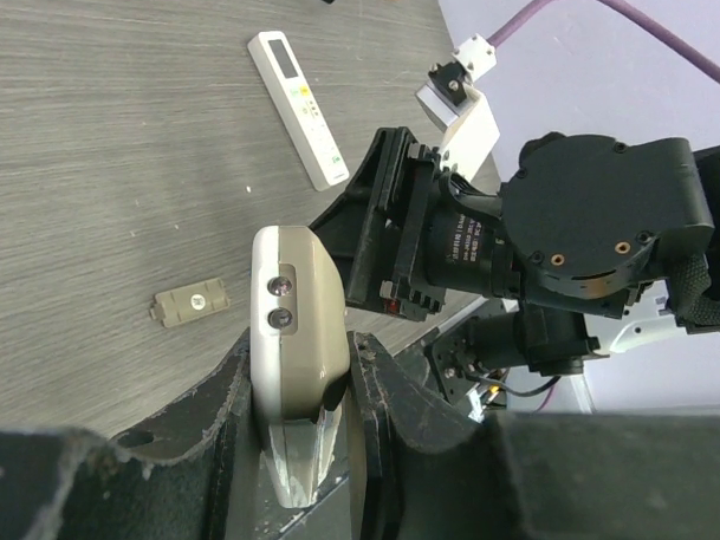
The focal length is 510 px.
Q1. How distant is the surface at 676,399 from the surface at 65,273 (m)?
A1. 0.846 meters

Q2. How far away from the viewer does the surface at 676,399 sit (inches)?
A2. 31.4 inches

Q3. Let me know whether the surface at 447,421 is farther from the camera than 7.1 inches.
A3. no

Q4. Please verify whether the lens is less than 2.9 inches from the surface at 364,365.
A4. no

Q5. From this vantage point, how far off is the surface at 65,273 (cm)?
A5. 29.2 centimeters

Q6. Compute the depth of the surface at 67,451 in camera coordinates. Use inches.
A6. 1.3 inches

